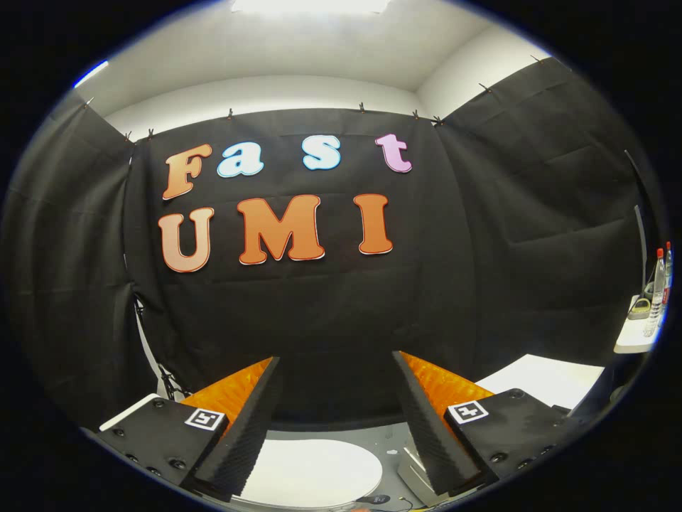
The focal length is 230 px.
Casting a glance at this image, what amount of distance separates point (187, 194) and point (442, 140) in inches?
65.01

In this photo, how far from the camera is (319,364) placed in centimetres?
103.7

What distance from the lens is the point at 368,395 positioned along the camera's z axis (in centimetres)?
106.2

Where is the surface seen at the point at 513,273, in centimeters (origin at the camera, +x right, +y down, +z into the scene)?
(88.8, 9.1, 95.8)

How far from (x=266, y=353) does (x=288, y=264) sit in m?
0.526

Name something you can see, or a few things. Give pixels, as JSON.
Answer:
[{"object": "white toilet lid", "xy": [310, 471]}, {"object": "small white shelf", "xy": [634, 340]}, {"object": "white table", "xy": [548, 380]}]

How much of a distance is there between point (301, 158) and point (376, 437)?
6.466 ft

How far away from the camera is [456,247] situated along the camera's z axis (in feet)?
3.782

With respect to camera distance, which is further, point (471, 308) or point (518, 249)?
point (471, 308)

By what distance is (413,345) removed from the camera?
1.083m

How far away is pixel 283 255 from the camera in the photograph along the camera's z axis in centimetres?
104.9

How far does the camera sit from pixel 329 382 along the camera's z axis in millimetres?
1041

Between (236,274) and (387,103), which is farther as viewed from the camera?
(387,103)

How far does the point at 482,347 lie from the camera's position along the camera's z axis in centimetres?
105.9

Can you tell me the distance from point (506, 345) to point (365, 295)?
2.853 feet

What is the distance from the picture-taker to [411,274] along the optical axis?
112.1cm

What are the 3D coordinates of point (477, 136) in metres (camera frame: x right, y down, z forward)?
(0.854, -0.867, 1.081)

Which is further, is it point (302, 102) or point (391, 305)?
point (302, 102)
